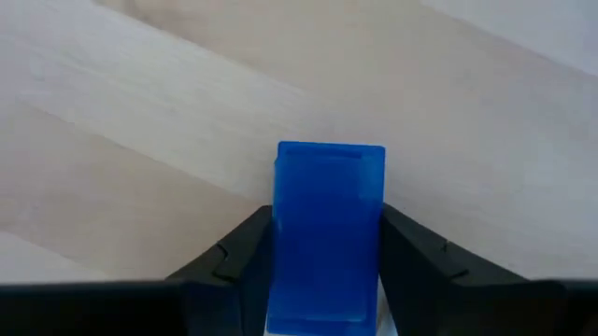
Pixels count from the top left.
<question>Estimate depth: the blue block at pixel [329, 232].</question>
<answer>9.4 cm</answer>
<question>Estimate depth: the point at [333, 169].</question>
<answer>9.5 cm</answer>
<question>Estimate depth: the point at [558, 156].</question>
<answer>11.2 cm</answer>
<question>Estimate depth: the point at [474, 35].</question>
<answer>11.4 cm</answer>
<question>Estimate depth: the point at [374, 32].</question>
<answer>11.5 cm</answer>
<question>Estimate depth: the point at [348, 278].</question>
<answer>9.3 cm</answer>
